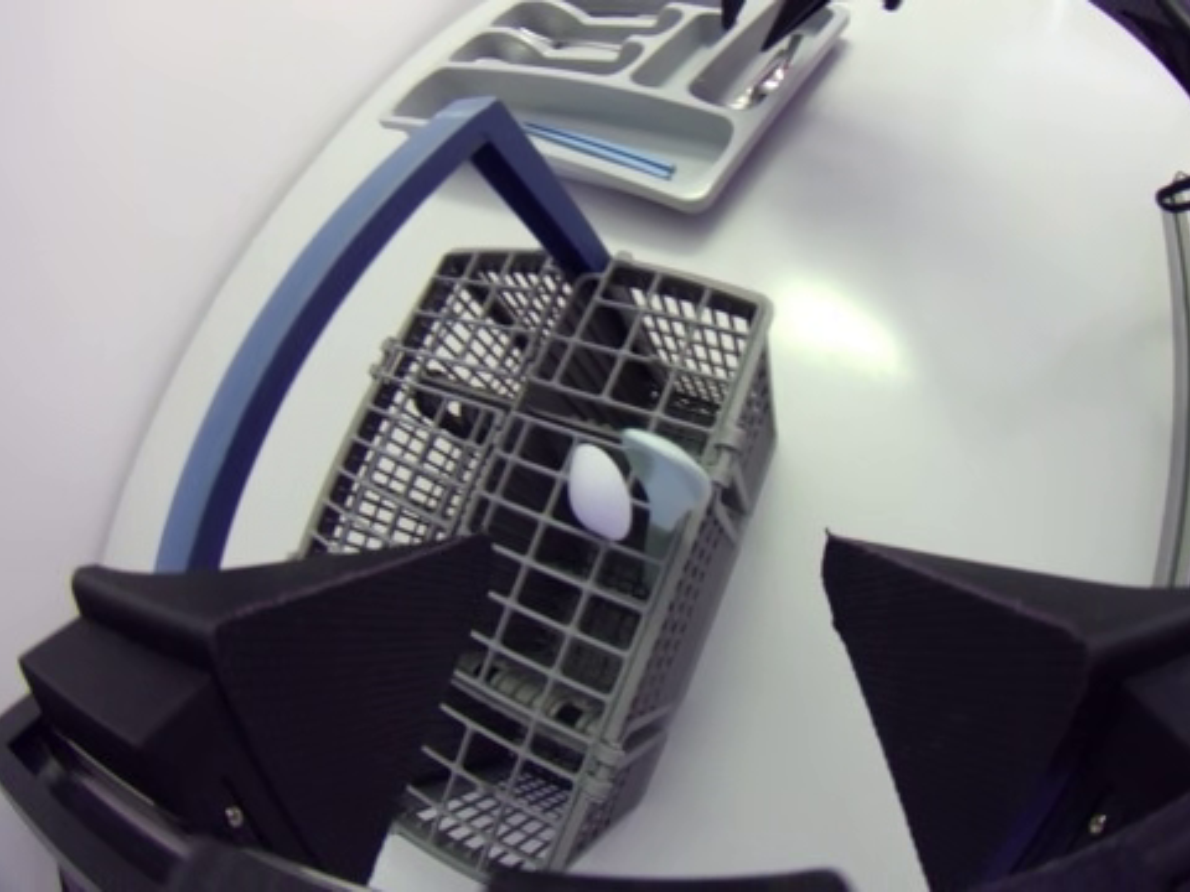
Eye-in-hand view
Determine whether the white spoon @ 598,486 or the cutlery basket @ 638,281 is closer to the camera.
The white spoon.
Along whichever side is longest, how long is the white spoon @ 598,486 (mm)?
Roughly 28 millimeters.
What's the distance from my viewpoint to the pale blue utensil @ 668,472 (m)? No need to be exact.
Roughly 0.14 meters.
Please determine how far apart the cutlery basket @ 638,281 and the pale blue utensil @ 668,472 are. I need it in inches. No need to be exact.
Roughly 4 inches.
